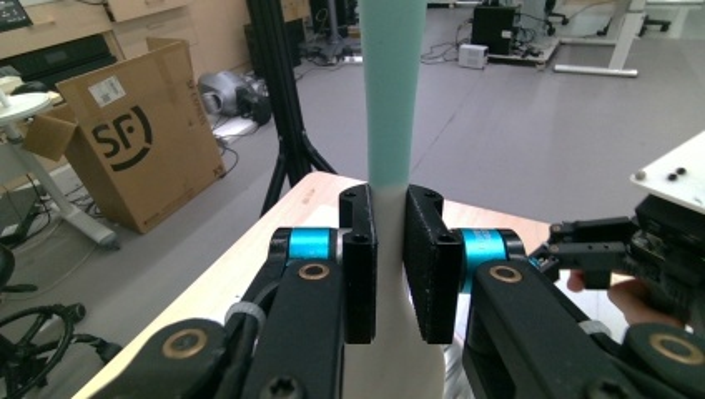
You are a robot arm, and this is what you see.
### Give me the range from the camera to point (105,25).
7.1 ft

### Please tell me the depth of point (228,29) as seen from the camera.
9.4 ft

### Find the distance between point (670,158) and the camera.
0.8 ft

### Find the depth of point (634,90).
7.5 ft

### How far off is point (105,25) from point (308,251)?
9.1 ft

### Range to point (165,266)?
4.6 ft

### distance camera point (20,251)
5.1 ft

